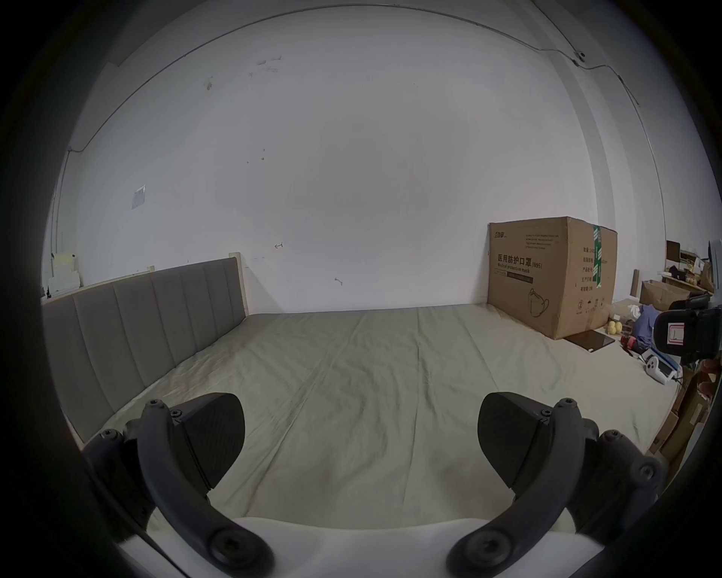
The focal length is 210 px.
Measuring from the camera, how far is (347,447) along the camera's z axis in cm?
33.2

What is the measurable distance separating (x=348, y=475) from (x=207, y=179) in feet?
5.38

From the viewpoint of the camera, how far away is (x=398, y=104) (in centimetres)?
95.3

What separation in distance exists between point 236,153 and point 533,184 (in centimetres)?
196.9

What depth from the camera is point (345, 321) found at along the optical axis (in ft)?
3.37

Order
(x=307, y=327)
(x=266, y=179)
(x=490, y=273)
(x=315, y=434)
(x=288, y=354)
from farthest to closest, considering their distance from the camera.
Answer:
(x=490, y=273)
(x=266, y=179)
(x=307, y=327)
(x=288, y=354)
(x=315, y=434)

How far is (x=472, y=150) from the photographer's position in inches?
39.62

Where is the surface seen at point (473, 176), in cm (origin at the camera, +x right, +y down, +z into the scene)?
(66.8, -67.6, 104.9)

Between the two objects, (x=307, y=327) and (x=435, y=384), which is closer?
(x=435, y=384)

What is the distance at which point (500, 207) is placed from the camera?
108.7 cm

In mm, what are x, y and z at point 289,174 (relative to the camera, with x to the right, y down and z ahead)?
(-413, -656, 1062)

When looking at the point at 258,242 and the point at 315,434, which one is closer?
the point at 315,434

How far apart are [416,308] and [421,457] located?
910 mm

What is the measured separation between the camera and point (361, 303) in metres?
1.22

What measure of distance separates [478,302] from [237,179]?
5.577 ft

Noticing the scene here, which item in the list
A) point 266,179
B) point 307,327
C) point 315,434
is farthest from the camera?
point 266,179

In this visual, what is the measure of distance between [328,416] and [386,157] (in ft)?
3.98

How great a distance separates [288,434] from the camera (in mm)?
360

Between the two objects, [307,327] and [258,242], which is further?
[258,242]

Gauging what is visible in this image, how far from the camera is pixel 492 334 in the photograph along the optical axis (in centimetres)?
76.3

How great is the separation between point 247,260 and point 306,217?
0.44 m

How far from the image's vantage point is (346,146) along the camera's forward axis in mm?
1027

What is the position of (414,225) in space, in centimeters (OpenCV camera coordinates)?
(29.2, -35.3, 112.8)
